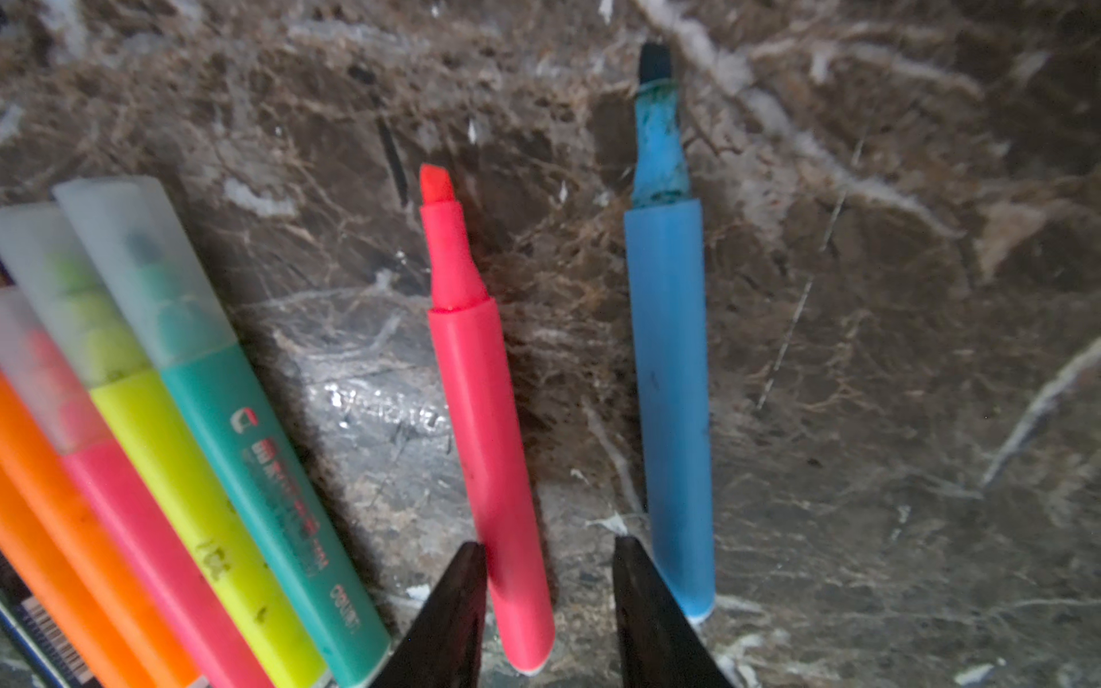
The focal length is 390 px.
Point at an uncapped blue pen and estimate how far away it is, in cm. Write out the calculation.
Position in the image: (671, 387)
Edges: (633, 335), (706, 331)
Span in pixels = √((706 − 633)² + (335 − 331)²) = 73 px
True span ≈ 1.4 cm
Distance from the camera = focal length × true span ÷ span in pixels = 390 × 1.4 ÷ 73 = 7.5 cm
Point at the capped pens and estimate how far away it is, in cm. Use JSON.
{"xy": [149, 440], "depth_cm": 8.7}
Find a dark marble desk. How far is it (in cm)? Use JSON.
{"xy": [894, 416], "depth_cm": 9.6}
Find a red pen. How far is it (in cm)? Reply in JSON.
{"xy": [489, 416], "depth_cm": 8.3}
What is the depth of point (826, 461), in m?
0.10
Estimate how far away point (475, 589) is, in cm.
8.3
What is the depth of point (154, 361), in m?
0.08
